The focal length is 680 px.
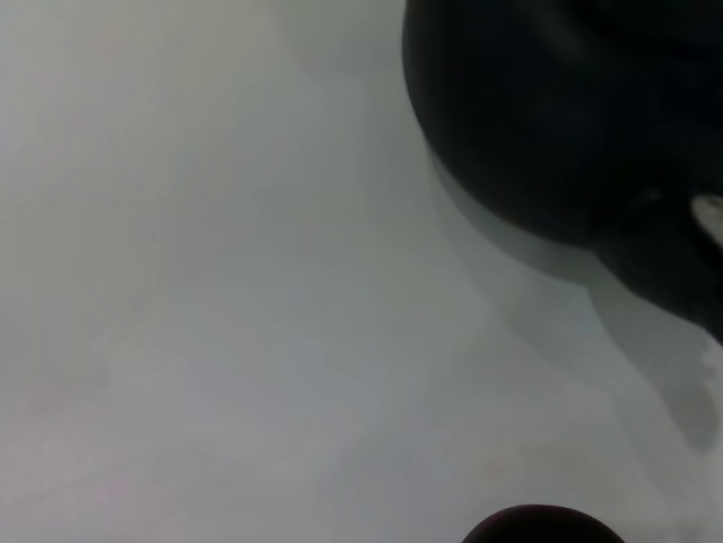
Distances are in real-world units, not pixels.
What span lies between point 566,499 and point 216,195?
0.155m

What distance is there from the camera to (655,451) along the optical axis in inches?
8.84

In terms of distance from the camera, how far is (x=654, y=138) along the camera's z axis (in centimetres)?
17.0

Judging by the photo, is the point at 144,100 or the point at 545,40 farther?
the point at 144,100

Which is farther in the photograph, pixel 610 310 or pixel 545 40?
pixel 610 310

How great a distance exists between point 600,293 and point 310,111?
124 mm

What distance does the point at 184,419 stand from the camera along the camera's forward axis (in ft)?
0.715

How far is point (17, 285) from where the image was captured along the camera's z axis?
22.8 centimetres

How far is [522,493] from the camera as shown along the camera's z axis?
8.56 inches

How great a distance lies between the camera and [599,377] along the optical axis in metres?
0.231

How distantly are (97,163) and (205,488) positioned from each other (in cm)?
11.9

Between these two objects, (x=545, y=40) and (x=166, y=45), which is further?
(x=166, y=45)

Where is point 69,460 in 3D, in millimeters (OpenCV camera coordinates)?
(-92, 58, 212)

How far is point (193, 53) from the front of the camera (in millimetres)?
260

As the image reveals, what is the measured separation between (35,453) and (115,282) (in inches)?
2.28

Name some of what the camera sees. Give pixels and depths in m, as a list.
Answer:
- teacup [542, 526]: 0.209 m
- teapot [542, 112]: 0.176 m

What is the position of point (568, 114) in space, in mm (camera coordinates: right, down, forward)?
(50, -40, 174)

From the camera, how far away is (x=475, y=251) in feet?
0.796
